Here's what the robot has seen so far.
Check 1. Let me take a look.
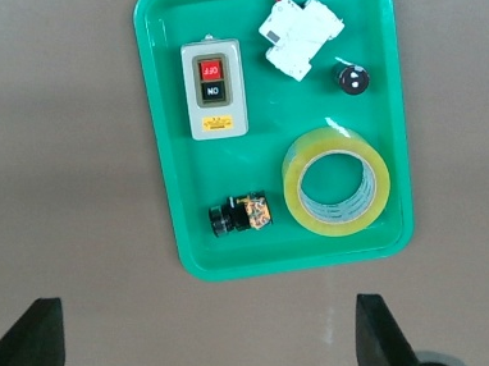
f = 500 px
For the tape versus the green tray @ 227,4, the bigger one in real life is the green tray.
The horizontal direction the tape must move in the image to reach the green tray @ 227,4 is left.
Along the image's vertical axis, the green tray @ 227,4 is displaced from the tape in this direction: up.
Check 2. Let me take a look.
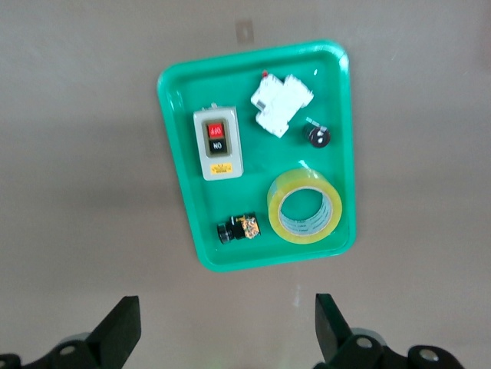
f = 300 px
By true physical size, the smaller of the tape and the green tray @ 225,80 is the tape.
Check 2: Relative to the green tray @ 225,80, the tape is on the right in the image.
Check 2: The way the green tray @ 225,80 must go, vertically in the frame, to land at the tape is down.
